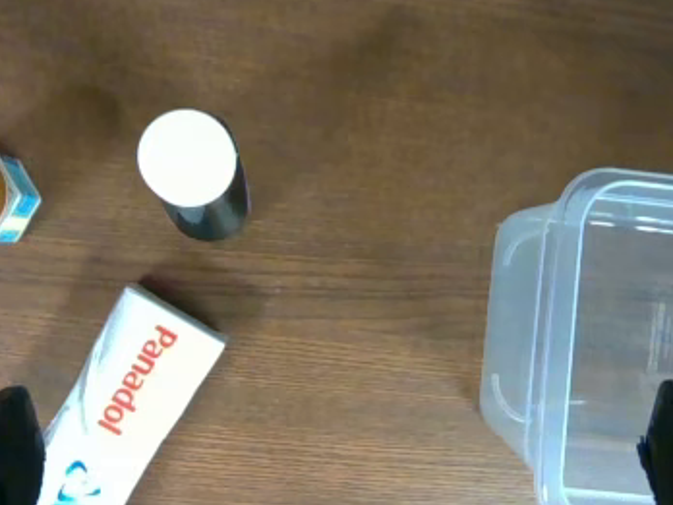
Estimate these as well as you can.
Q1. Which way should the gripper drift, left or right, to bump into the white Panadol box near (126, 426)?
A1. Left.

Q2. Which half of the photo should I crop off to keep the white cap near (190, 178), right or left?
A2. Right.

Q3. In the camera image, with column numbers increasing rightward, does the white cap near (190, 178) have a smaller or larger column number than the gripper?
A3. Smaller.

